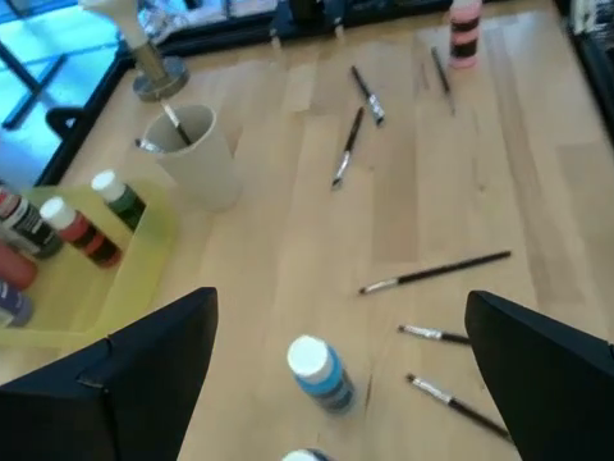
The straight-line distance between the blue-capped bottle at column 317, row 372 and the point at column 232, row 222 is 26.4 centimeters.
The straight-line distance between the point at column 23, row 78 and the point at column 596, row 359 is 346.2 centimeters.
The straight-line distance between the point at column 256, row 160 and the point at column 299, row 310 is 22.5 centimeters.
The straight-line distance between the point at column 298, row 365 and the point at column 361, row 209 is 22.5 centimeters.
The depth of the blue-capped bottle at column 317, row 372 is 26.0 centimeters.
